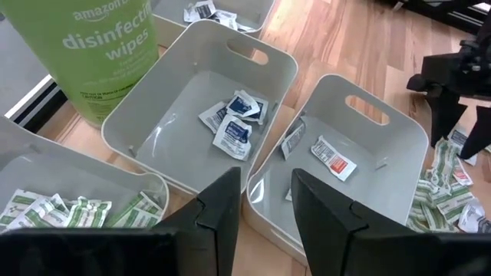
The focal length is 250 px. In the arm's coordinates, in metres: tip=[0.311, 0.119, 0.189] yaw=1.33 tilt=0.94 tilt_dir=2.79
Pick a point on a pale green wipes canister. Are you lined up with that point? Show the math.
Pale green wipes canister: at (103, 53)
Spot straight below the gripper: (231, 251)
Offset right in the picture ≈ -0.120 m
Offset up in the picture ≈ 0.123 m
Picture right, in the arm's axes = (cos(yaw), sin(yaw)) = (cos(1.33), sin(1.33)) = (0.238, 0.971)
Picture up, in the arm's axes = (-sin(yaw), cos(yaw)) = (-0.971, 0.238)
Move = offset right * picture right + offset up * picture up = -0.120 * (0.238, 0.971) + 0.123 * (-0.971, 0.238) = (-0.148, -0.087) m
New position = tip + move = (0.311, 0.119) + (-0.148, -0.087) = (0.163, 0.032) m
Length of the move = sqrt((-0.148)^2 + (-0.087)^2) = 0.172 m
Lined up (within 0.02 m)? 0.172 >= 0.02, so no
